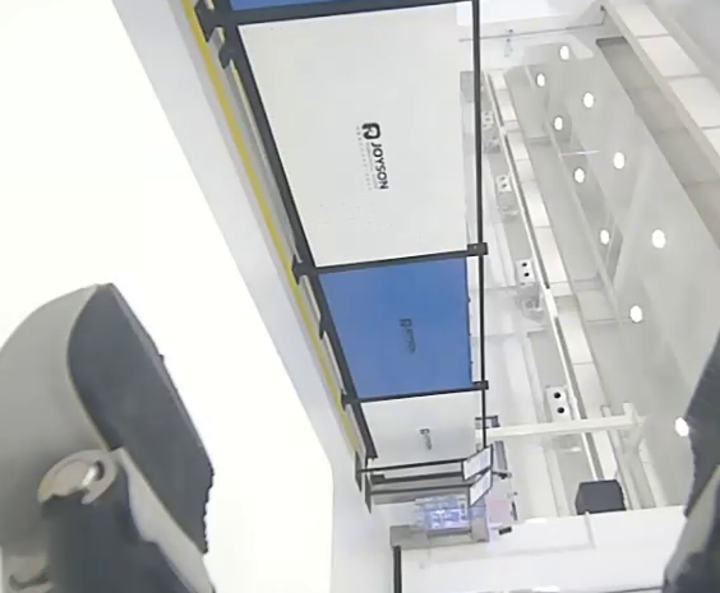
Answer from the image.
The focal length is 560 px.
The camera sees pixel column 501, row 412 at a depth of 4.73 meters.
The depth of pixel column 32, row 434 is 0.09 meters.
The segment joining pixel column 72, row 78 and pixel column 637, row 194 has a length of 5.33 meters.
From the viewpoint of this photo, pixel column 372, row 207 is 2.16 meters away.
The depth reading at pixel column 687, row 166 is 4.49 meters.
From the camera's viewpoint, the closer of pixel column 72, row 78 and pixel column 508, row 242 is pixel column 72, row 78.
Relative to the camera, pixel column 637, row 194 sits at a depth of 4.83 meters.
